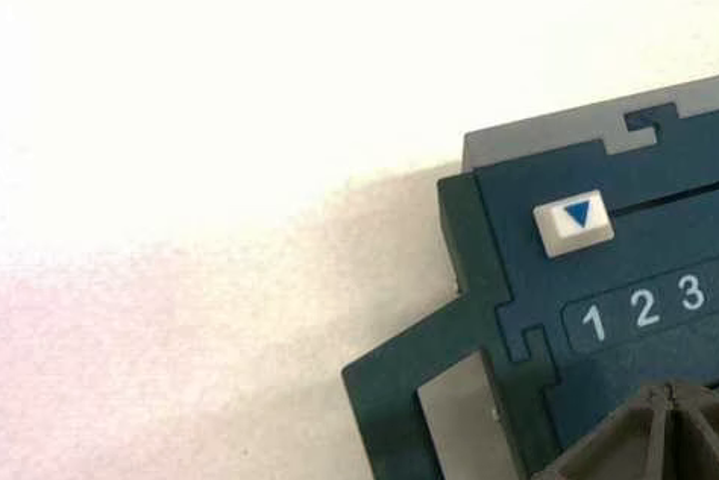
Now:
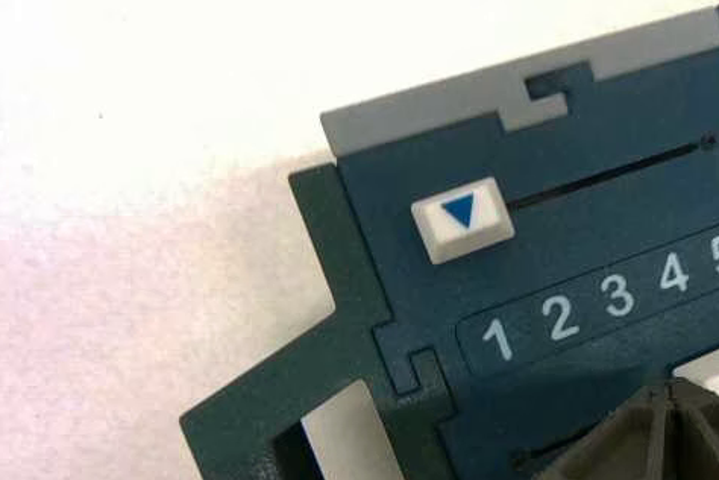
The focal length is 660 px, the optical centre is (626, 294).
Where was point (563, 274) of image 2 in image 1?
[649, 271]
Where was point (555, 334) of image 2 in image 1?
[640, 321]
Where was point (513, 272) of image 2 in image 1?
[609, 268]
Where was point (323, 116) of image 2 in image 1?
[467, 135]
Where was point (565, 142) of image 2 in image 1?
[653, 165]
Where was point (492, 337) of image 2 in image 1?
[589, 321]
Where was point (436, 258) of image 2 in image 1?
[552, 252]
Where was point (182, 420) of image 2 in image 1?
[342, 374]
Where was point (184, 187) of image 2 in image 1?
[308, 195]
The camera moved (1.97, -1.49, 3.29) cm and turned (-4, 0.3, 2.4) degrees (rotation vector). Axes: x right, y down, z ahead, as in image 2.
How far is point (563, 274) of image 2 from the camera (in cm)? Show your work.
In image 1: (649, 271)
Lens distortion: small
Without the rotation = (649, 271) rotated by (4, -0.3, -2.4) degrees = (644, 224)
Disparity in x = 644 - 563 = 81 px
Pixels from centre = 644 - 626 = 18 px
Depth = (focal length × move right - pixels from centre × move ahead) / disparity = (660 × 1.97 - 18 × 3.29) / 81 = (1300.2 - 59.22) / 81 = 1240.98 / 81 = 15.3 cm
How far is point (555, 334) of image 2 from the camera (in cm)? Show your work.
In image 1: (640, 321)
Lens distortion: small
Without the rotation = (640, 321) rotated by (4, -0.3, -2.4) degrees = (637, 274)
Disparity in x = 637 - 555 = 82 px
Pixels from centre = 637 - 626 = 11 px
Depth = (focal length × move right - pixels from centre × move ahead) / disparity = (660 × 1.97 - 11 × 3.29) / 82 = (1300.2 - 36.19) / 82 = 1264.01 / 82 = 15.4 cm
